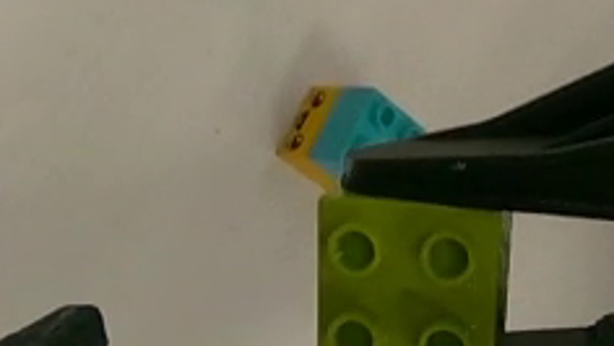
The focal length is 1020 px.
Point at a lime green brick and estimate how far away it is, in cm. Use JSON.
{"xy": [412, 279], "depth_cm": 17.0}
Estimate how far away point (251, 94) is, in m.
0.38
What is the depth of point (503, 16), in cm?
46.1
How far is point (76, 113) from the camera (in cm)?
33.8
